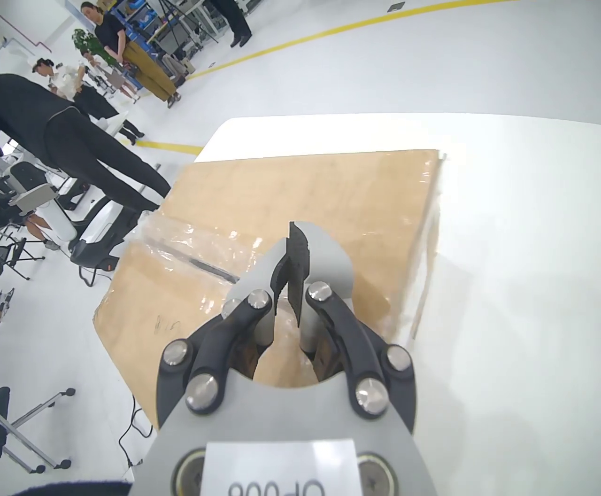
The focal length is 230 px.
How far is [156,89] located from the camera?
308.0cm

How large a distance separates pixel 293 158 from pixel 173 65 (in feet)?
14.965

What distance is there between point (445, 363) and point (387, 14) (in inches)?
95.69

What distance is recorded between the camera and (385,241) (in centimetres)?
12.7

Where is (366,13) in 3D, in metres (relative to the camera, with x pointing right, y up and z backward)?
(0.648, 1.936, -1.760)

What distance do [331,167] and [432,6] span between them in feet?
7.349

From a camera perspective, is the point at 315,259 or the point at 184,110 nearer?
the point at 315,259

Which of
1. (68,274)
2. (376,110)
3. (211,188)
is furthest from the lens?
(68,274)

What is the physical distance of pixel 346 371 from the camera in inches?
2.49

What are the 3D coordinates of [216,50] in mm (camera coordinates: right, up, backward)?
(-1171, 3035, -3421)

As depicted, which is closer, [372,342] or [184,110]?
[372,342]

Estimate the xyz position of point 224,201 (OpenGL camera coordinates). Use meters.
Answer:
(-0.067, 0.039, -0.224)

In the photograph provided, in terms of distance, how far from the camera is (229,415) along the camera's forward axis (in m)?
0.054

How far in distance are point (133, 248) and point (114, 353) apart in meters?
0.119

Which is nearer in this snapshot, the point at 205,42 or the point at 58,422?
the point at 58,422

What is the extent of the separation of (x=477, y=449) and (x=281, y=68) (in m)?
2.640

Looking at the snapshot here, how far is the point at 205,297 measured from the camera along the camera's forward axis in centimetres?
17.9

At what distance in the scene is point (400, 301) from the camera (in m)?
0.112

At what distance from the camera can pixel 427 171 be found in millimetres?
128

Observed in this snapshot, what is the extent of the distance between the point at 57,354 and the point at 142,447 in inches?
59.49

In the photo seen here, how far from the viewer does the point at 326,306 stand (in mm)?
81

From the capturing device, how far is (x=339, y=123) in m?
0.431

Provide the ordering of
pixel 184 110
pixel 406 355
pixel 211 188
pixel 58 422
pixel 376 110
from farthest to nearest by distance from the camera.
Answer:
1. pixel 184 110
2. pixel 58 422
3. pixel 376 110
4. pixel 211 188
5. pixel 406 355
